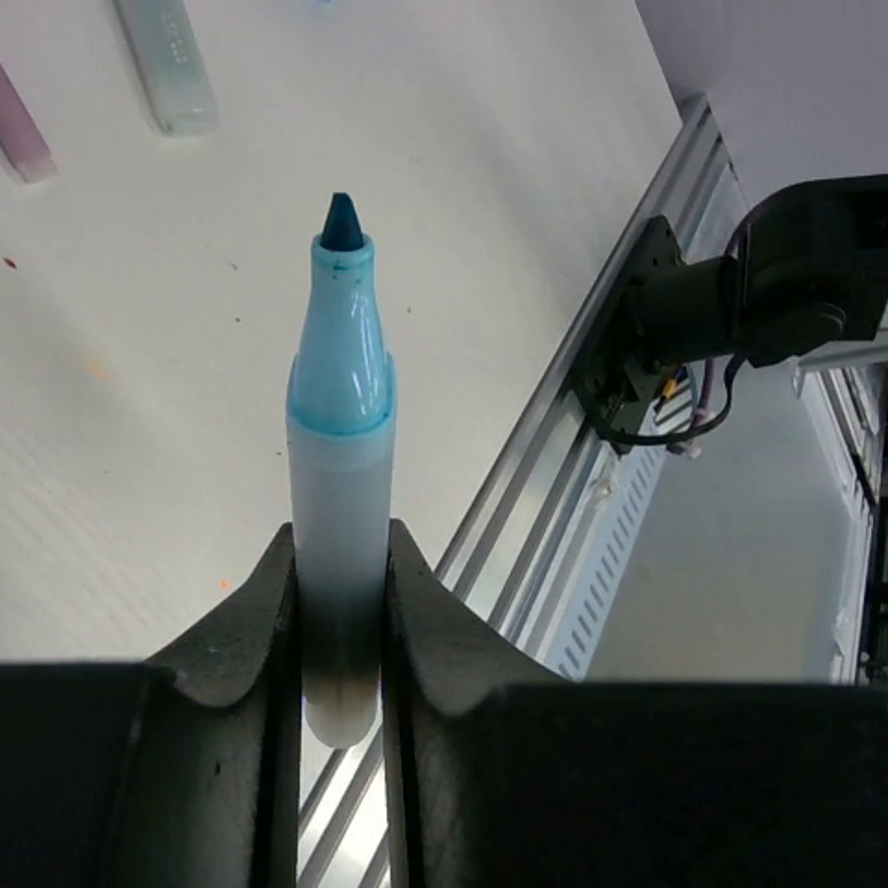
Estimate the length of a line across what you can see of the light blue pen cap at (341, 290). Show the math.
Physical size ~ 2.8 cm
Edge pixels: (341, 195), (341, 433)
Size in pixels = 433 - 195 = 238 px
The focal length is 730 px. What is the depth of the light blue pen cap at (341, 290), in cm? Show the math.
Depth = focal length * physical size / size in pixels = 730 * 2.8 / 238 = 8.6 cm
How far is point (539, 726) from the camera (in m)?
0.033
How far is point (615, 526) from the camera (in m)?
0.450
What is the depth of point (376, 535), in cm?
10.7
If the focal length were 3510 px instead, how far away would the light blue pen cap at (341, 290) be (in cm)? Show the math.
Depth = focal length * physical size / size in pixels = 3510 * 2.8 / 238 = 41.3 cm
